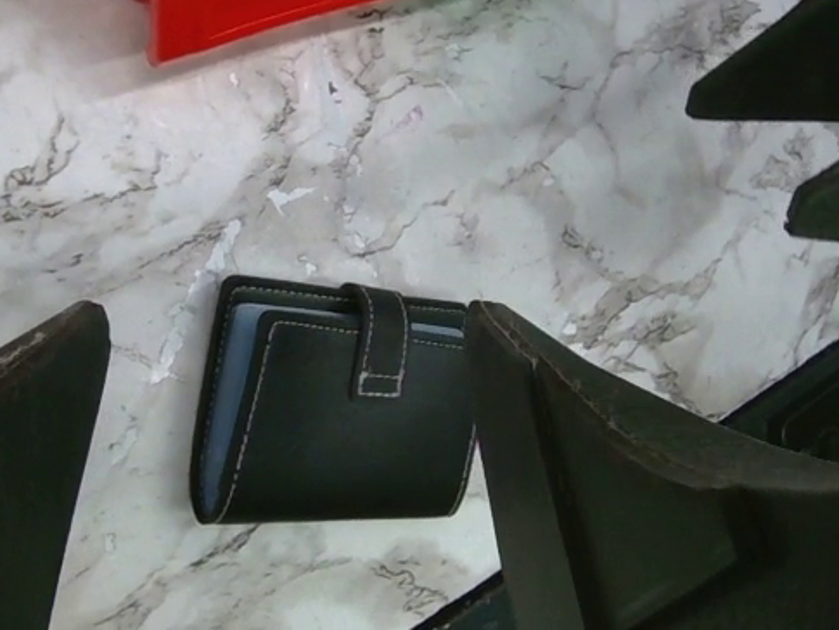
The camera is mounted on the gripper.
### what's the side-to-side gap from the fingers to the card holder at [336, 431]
Right by 1.1 centimetres

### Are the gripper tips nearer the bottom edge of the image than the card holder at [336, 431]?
No

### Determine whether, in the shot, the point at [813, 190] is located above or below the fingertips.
Above

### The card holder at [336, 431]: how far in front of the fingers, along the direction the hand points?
2.5 centimetres

